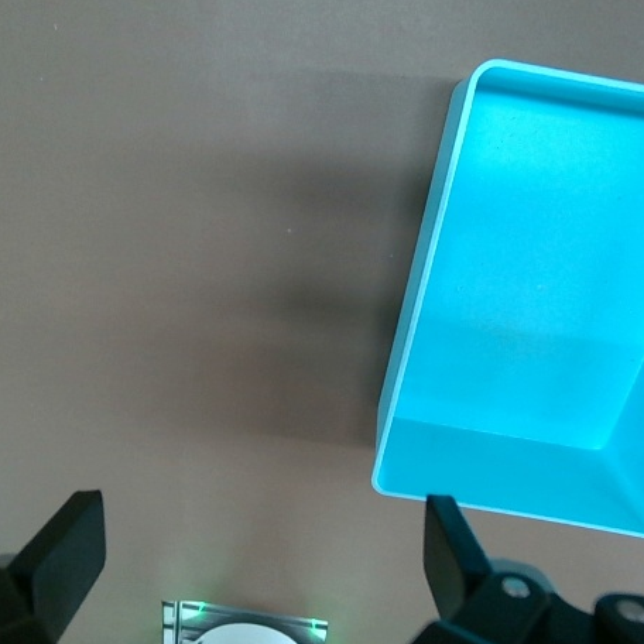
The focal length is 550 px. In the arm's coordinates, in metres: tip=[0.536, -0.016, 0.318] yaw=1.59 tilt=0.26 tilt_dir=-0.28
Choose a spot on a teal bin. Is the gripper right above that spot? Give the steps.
Teal bin: at (571, 370)
Spot straight below the gripper: (317, 246)
Error right in the picture ≈ 0.227 m
Error up in the picture ≈ -0.113 m
Picture right, in the arm's axes = (cos(yaw), sin(yaw)) = (cos(1.59), sin(1.59)) = (-0.019, 1.000)
Picture up, in the arm's axes = (-sin(yaw), cos(yaw)) = (-1.000, -0.019)
Move = error right × picture right + error up × picture up = 0.227 × (-0.019, 1.000) + (-0.113) × (-1.000, -0.019) = (0.109, 0.229) m
New position = tip + move = (0.536, -0.016) + (0.109, 0.229) = (0.645, 0.213) m
Distance to move = √(0.109² + 0.229²) = 0.254 m
Lined up (within 0.02 m)? 0.254 ≥ 0.02, so no
